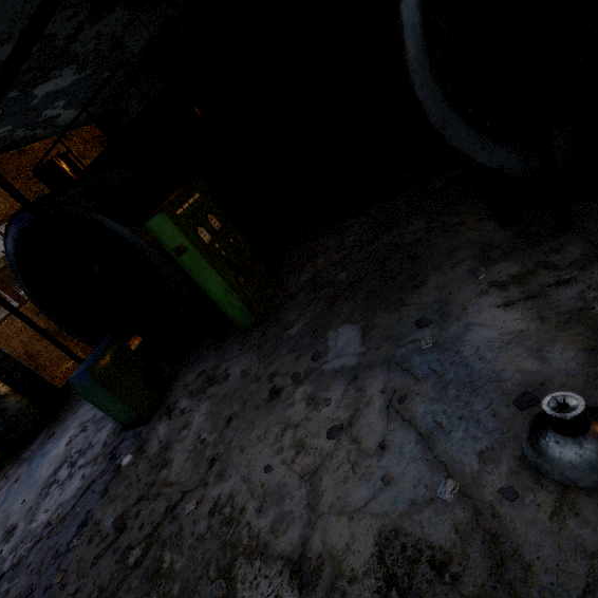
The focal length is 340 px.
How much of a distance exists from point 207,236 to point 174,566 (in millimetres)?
4329

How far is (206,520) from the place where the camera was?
3406 millimetres

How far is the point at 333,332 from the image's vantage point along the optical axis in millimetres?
4586

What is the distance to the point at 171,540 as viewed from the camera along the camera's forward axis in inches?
137

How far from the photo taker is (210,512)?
3424 millimetres

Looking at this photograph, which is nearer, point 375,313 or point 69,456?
point 375,313

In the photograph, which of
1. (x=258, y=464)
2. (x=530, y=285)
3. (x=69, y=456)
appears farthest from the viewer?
(x=69, y=456)

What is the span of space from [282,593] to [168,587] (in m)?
1.32

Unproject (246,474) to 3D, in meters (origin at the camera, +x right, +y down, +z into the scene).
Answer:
(-0.56, 1.88, 3.56)

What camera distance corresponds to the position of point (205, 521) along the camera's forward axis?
134 inches

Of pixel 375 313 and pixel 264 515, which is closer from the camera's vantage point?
pixel 264 515

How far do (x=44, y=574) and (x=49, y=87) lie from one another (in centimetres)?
1255

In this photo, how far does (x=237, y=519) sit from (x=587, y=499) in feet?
9.03

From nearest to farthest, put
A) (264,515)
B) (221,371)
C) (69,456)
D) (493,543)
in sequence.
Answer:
1. (493,543)
2. (264,515)
3. (221,371)
4. (69,456)

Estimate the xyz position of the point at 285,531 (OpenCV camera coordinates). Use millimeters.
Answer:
(-115, 1982, 2834)

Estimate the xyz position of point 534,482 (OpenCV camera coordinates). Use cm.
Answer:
(149, 117, 215)

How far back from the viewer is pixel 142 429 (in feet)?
18.5

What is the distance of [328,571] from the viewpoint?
2428 mm

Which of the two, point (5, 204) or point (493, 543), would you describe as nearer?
point (493, 543)

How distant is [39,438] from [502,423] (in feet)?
33.7

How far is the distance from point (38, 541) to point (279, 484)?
14.5 feet

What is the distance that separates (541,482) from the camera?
213cm

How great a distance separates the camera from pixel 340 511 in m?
2.70
